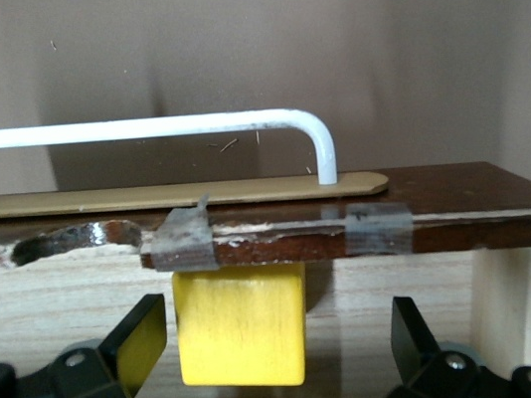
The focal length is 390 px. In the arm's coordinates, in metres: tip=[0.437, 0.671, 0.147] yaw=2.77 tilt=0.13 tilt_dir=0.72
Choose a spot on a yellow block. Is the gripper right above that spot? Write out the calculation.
Yellow block: pixel (242, 323)
Spot straight below the gripper: (282, 305)
Offset right in the image ≈ -0.013 m
Offset up in the image ≈ 0.003 m
Image right, in the arm's axes = (cos(yaw), sin(yaw)) = (cos(2.77), sin(2.77)) = (-0.932, 0.363)
Image up, in the arm's axes = (-sin(yaw), cos(yaw)) = (-0.363, -0.932)
Move = offset right × image right + offset up × image up = -0.013 × (-0.932, 0.363) + 0.003 × (-0.363, -0.932) = (0.011, -0.008) m
Goal = tip + move = (0.437, 0.671) + (0.011, -0.008) = (0.448, 0.663) m
Length of the move = √(0.011² + (-0.008)²) = 0.014 m
Lined up (within 0.02 m)? 0.014 < 0.02, so yes
